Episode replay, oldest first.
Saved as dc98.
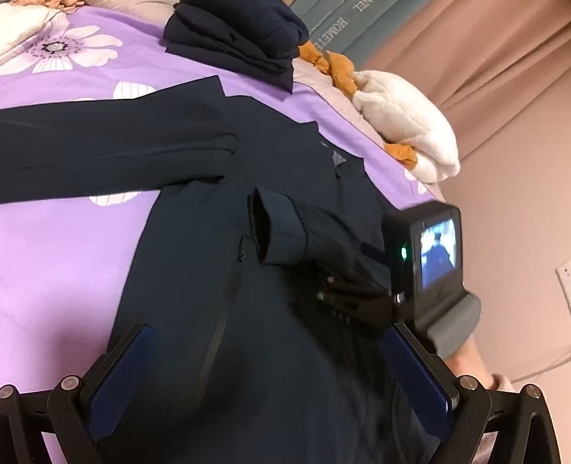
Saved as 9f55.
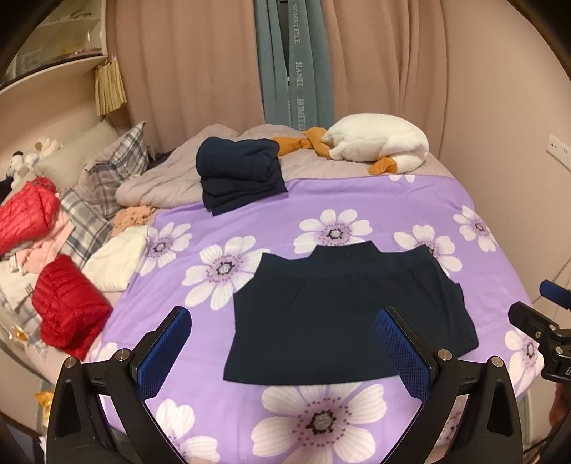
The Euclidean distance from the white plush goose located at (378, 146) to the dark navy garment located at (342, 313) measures 69 cm.
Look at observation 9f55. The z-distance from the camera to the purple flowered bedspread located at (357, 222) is 69 cm.
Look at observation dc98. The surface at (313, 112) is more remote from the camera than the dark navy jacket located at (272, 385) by 39 cm.
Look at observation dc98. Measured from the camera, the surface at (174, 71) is 39 cm away.
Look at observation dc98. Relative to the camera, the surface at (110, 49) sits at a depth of 33 cm.
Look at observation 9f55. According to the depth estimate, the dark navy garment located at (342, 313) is 45 cm from the camera.
